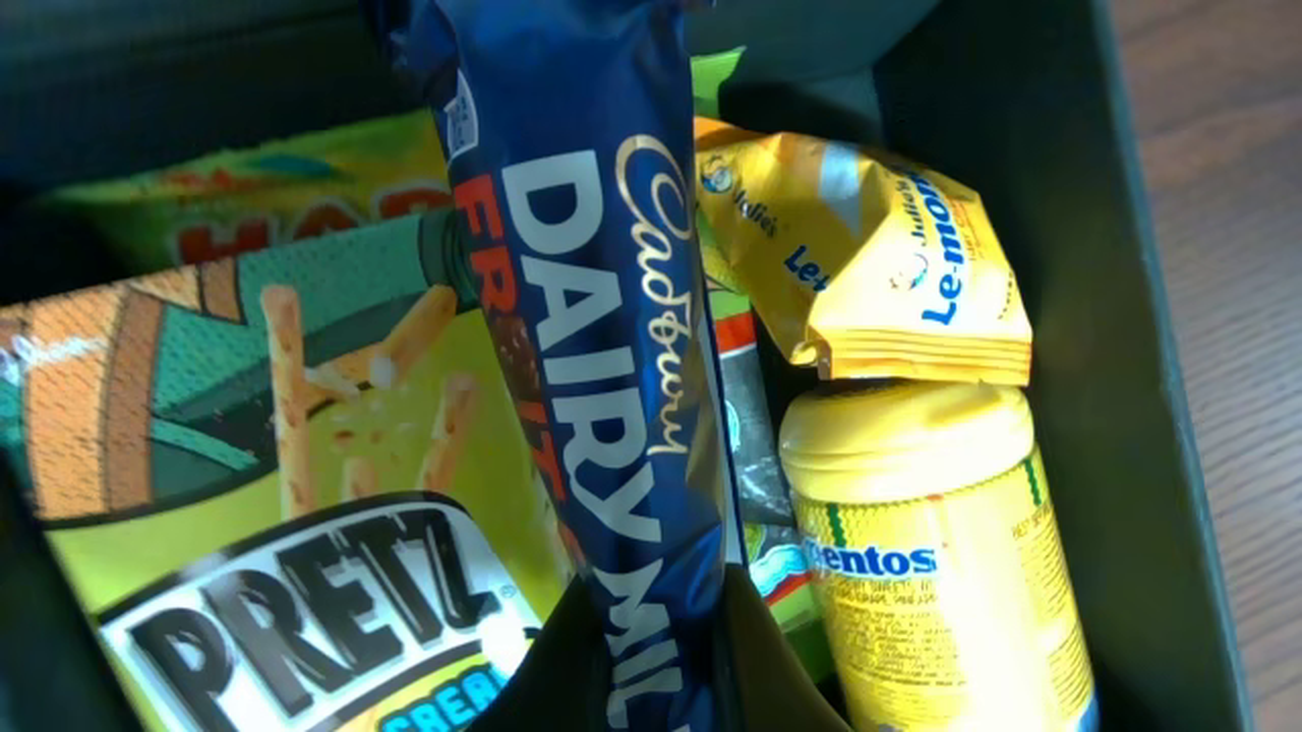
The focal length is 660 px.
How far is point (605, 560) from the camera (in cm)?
6.8
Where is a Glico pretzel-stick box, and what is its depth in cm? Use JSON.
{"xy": [269, 450], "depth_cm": 11.2}
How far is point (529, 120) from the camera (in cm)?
6.1
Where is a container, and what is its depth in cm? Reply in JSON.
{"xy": [147, 82], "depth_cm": 10.0}
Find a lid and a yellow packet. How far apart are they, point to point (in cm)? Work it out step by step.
Lid: at (902, 440), depth: about 13.4 cm
Yellow packet: at (861, 255), depth: about 12.6 cm
Offset across the image: about 3.8 cm
Depth offset = 13.4 - 12.6 = 0.8 cm
Total distance = sqrt(offset across the image^2 + depth offset^2) = sqrt(3.8^2 + 0.8^2) = 3.9 cm
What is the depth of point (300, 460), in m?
0.113
